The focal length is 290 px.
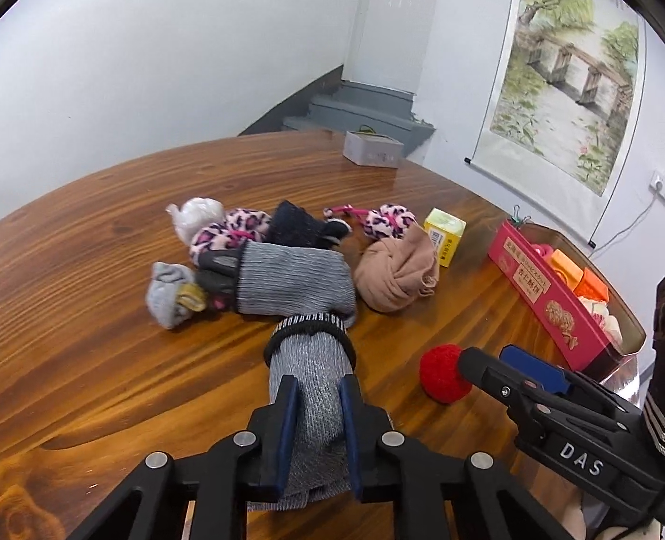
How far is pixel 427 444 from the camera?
0.155 m

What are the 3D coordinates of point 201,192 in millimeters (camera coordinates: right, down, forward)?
(-190, -120, 388)

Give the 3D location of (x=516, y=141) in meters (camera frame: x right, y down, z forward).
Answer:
(0.888, -0.654, 1.108)

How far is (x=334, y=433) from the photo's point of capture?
0.328 ft

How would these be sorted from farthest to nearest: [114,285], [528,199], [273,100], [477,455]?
[273,100], [528,199], [114,285], [477,455]

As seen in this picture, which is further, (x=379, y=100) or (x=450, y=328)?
(x=379, y=100)

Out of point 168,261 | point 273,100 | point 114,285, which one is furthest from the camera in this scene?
point 273,100

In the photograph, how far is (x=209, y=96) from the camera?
4.755 ft

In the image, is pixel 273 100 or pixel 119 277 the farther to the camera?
pixel 273 100

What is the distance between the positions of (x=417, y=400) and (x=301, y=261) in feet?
0.414

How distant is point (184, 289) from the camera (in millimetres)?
191

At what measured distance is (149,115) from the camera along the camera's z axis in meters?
1.275

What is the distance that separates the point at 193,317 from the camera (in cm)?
20.8

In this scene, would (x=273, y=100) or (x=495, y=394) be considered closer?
(x=495, y=394)

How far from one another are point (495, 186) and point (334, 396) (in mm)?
1520

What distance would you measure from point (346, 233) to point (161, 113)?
1.706m

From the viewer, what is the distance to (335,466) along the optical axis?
0.100 m

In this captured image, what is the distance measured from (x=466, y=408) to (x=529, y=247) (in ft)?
0.732

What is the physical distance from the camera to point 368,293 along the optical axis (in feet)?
0.767

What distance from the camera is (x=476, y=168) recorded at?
134.2 centimetres

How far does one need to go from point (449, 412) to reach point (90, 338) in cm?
28.5

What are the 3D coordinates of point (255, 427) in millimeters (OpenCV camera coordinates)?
(-25, 50, 81)

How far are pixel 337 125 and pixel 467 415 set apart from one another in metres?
1.950
